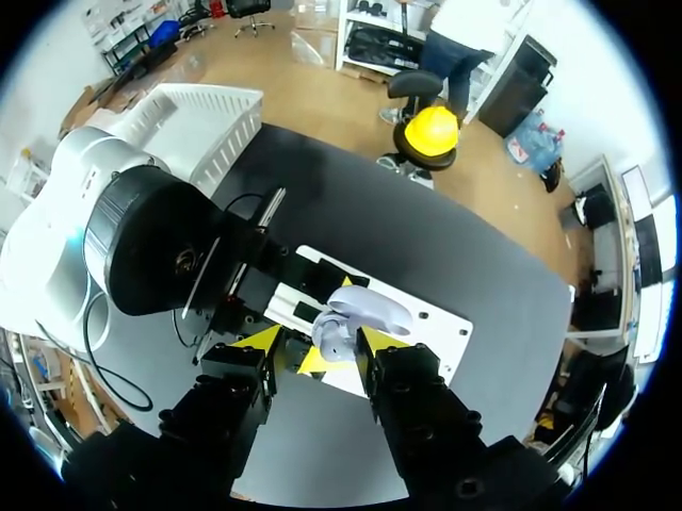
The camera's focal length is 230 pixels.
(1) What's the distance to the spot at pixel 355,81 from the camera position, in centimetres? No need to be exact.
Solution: 143 centimetres.
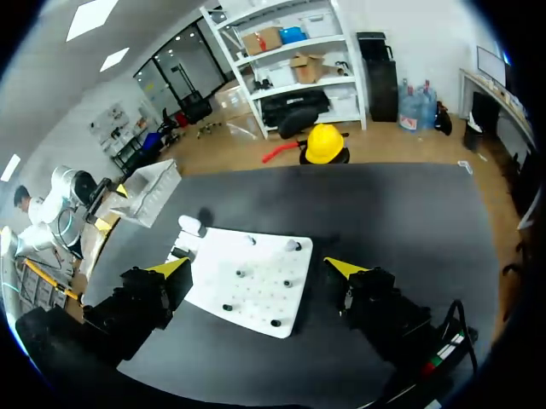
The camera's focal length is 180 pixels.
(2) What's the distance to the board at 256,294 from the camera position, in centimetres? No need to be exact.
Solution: 25 centimetres.
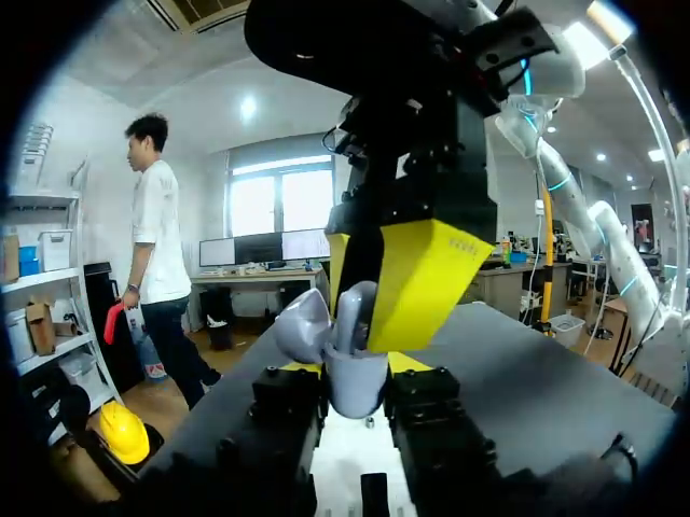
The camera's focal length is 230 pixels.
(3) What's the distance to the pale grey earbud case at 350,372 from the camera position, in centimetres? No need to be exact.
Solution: 8 centimetres.
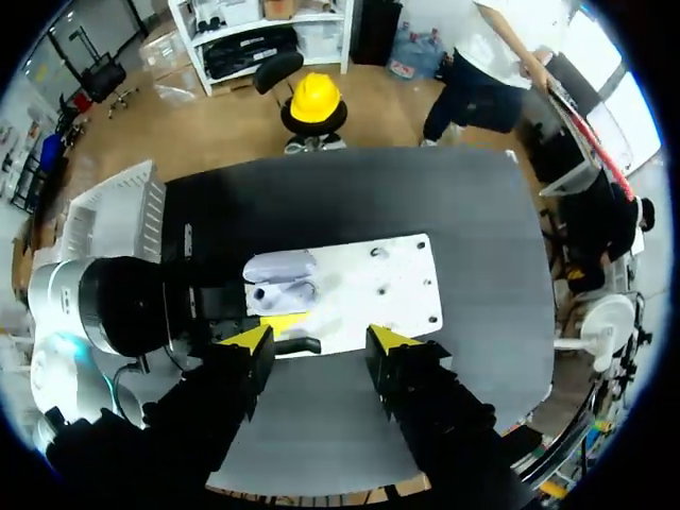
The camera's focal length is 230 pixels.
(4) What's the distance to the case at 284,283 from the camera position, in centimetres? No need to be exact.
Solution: 15 centimetres.
